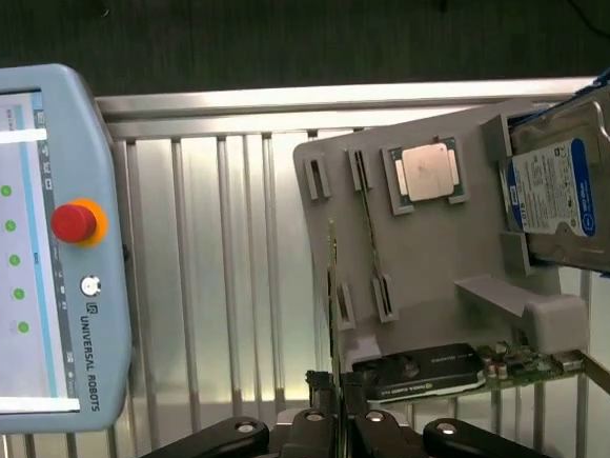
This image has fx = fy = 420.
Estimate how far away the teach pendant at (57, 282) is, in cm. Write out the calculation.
True size ≈ 29.7 cm
Edges: (57, 64), (57, 432)
Apparent size = 432 - 64 = 368 px
Distance = focal length × true size / apparent size = 420 × 29.7 / 368 = 33.9 cm
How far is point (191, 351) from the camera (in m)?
0.375
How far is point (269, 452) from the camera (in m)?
0.101
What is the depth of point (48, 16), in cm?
115.2
